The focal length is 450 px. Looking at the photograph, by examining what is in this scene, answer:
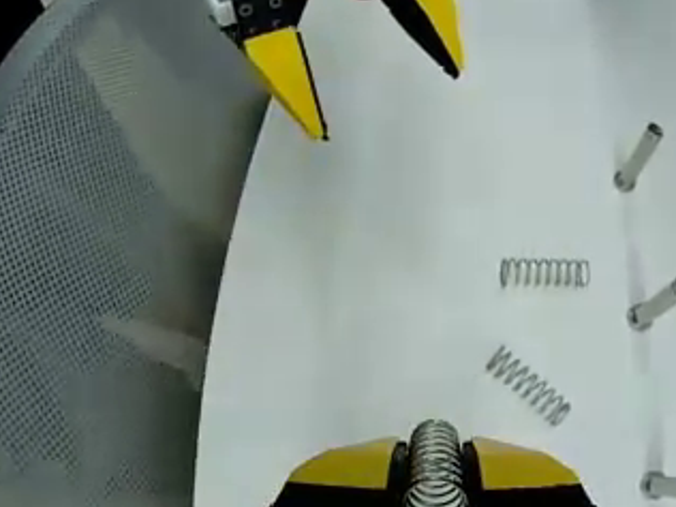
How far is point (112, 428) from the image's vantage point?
292 millimetres

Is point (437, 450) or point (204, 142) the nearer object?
point (437, 450)

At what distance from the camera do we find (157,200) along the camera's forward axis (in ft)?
1.020

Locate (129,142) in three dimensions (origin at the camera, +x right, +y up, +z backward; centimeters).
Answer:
(-14.6, 7.4, -28.3)

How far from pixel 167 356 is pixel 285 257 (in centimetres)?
14.7

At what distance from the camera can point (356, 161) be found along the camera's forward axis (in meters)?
0.304

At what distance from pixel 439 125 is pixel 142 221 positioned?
223mm

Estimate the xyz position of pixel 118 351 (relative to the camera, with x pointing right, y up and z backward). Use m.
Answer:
(-0.164, -0.071, -0.301)

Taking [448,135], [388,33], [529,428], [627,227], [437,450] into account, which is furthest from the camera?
[388,33]

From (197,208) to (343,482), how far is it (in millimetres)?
284

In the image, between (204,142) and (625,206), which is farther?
(204,142)

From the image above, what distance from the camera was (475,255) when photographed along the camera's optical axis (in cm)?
26.0

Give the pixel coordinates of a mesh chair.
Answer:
(48, 324)

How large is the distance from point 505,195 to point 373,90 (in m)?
0.132

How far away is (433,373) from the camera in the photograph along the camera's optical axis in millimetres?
237

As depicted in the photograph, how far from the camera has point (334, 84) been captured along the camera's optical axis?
34.0cm

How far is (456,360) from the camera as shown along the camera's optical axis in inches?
9.33

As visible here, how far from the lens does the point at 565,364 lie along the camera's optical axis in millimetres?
223
